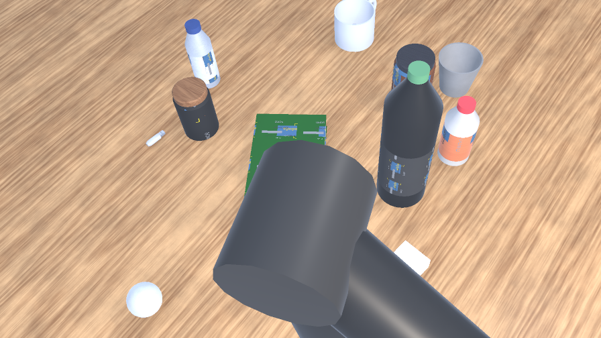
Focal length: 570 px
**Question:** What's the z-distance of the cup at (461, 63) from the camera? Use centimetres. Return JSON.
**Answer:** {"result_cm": 115.2}

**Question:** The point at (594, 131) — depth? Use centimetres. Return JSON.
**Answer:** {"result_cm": 108.2}

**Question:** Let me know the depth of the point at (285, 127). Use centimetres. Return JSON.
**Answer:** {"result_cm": 108.9}

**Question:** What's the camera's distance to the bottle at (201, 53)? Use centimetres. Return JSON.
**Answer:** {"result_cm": 112.4}

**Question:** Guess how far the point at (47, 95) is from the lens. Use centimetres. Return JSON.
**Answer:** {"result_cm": 122.6}

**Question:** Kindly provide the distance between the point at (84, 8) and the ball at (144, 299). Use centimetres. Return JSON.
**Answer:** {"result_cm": 82.1}

